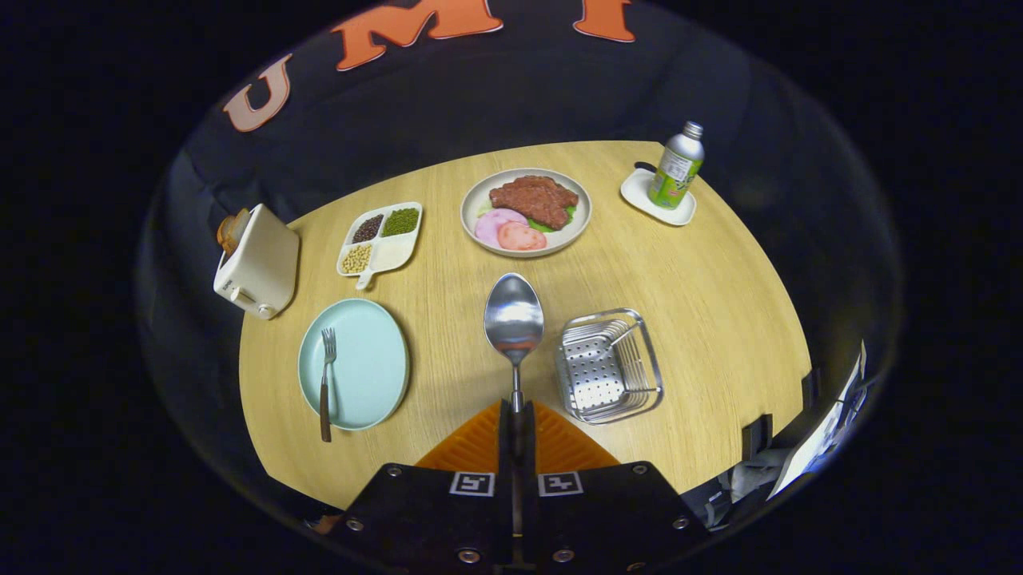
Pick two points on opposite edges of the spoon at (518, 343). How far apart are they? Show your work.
Real span ≈ 2.9 cm
Edge pixels: (490, 343), (539, 343)
Span in pixels = 539 - 490 = 49 px
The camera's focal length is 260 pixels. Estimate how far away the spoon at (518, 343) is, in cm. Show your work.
Depth = focal length · real span / span in pixels = 260 · 2.9 / 49 = 15.4 cm
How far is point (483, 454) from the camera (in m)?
0.085
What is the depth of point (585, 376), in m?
0.270
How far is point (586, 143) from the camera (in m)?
0.488
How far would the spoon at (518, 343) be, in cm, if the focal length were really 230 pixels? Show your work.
Depth = focal length · real span / span in pixels = 230 · 2.9 / 49 = 13.6 cm
